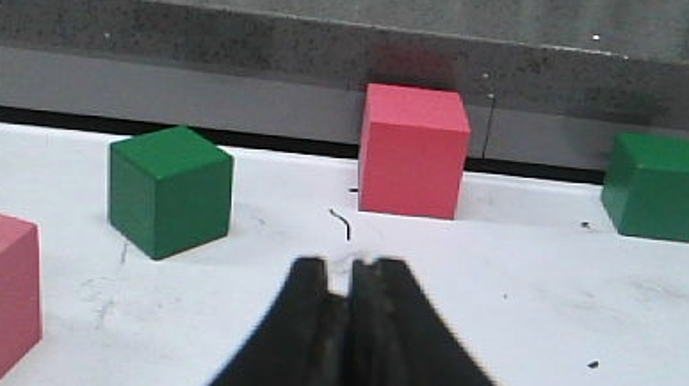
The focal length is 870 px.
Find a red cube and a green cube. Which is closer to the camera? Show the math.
Red cube: at (415, 127), depth ≈ 50.4 cm
Green cube: at (170, 178), depth ≈ 44.3 cm
Compare the depths: 44.3 < 50.4
Answer: green cube
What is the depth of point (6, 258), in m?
0.35
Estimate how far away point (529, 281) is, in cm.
48.3
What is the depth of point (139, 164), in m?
0.45
